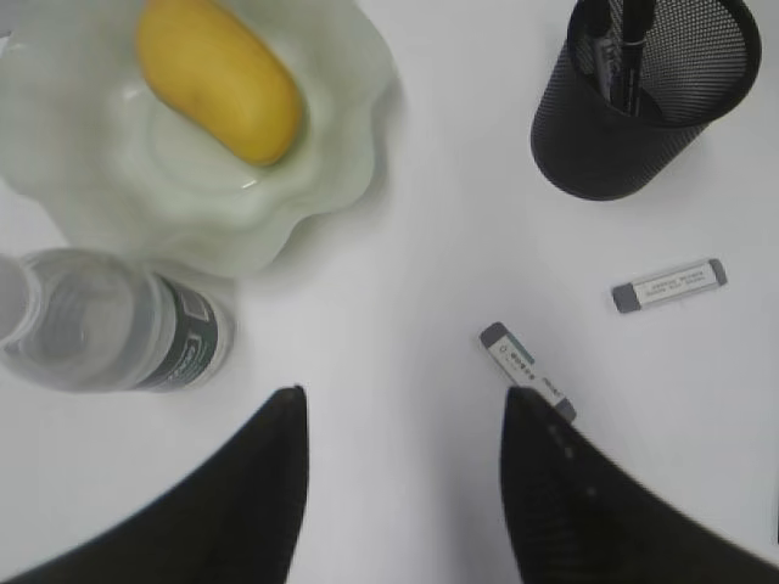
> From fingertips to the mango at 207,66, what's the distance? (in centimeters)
About 26 cm.
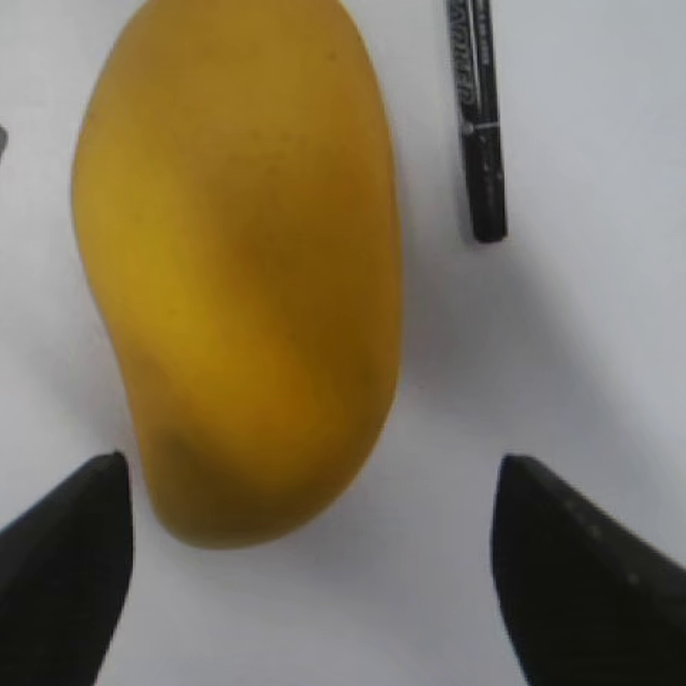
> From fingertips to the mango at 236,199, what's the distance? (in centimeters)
About 5 cm.
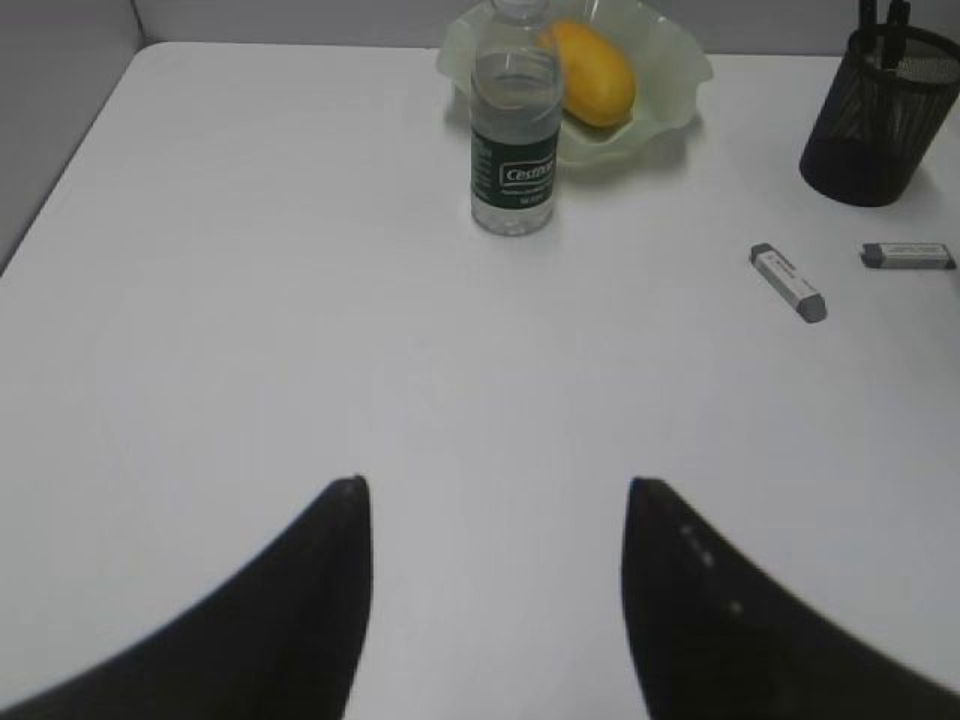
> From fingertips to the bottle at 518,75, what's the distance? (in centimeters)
About 37 cm.
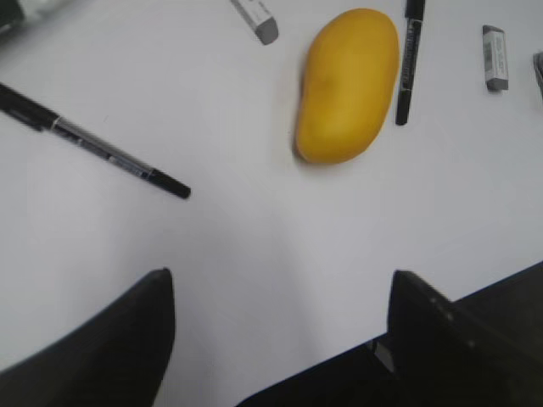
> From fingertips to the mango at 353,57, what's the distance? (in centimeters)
About 19 cm.
